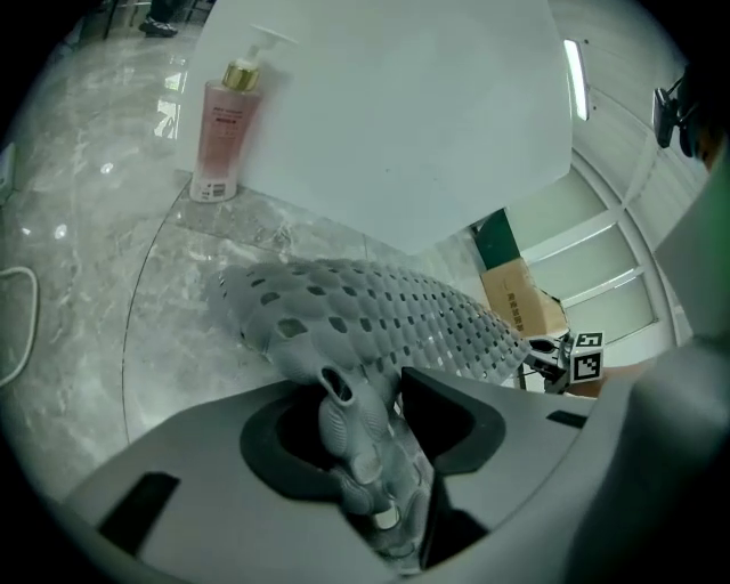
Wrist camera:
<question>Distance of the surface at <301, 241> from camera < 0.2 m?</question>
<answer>no</answer>
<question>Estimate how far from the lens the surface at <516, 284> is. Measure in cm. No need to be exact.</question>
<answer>121 cm</answer>
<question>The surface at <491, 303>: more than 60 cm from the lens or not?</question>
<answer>yes</answer>
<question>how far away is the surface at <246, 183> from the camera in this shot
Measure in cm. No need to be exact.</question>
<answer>25 cm</answer>
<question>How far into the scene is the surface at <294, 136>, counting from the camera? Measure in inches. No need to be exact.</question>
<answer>8 in</answer>
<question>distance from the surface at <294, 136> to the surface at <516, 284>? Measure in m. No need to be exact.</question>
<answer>1.73 m</answer>
